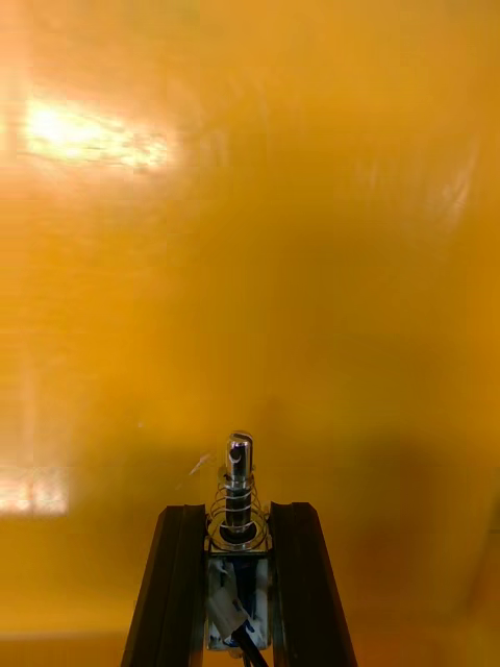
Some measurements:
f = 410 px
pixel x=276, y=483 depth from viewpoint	5.0 inches
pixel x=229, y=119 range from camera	3.7 inches
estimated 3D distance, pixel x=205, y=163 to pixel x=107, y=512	4.1 inches
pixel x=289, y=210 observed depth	4.0 inches
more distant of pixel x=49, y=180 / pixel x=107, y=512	pixel x=107, y=512
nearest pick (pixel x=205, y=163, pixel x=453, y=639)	pixel x=205, y=163
